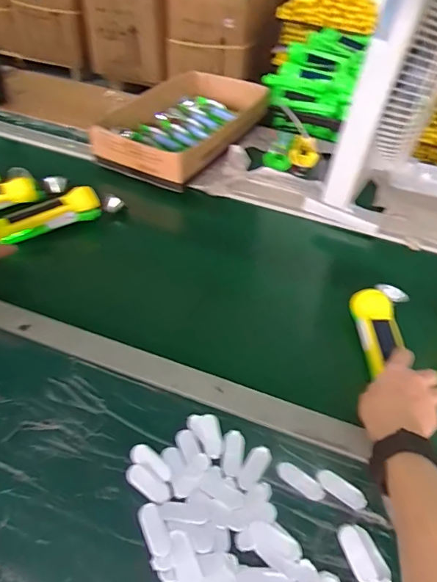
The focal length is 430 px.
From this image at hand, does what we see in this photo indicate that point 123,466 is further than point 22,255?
No

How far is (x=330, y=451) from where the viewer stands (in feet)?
1.524

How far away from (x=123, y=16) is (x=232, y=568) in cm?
264.2

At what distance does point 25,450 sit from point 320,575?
31.5cm

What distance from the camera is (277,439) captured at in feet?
1.548

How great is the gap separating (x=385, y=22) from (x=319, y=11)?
2.003 metres

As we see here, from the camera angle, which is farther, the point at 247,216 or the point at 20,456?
the point at 247,216

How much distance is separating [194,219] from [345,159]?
0.289m

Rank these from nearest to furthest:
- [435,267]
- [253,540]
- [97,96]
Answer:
[253,540] < [435,267] < [97,96]

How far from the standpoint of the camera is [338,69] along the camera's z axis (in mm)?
1077

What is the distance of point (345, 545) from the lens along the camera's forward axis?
0.398m

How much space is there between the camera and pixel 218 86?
1061 mm

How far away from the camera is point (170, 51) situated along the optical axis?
244.8 cm

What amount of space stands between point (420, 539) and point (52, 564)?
30.8cm

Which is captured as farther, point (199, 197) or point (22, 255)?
point (199, 197)

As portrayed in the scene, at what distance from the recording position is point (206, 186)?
0.831 meters

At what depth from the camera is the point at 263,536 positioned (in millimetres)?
396

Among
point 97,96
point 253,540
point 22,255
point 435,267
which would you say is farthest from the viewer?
point 97,96

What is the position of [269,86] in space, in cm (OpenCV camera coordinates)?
(12.8, -50.8, 107.0)

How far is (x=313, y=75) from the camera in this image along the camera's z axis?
3.642ft

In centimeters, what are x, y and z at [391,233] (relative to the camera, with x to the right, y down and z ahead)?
(31.3, -10.5, 77.0)

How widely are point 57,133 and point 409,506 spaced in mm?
927

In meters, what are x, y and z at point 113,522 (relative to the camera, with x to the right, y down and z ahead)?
(-0.099, 0.219, 0.406)
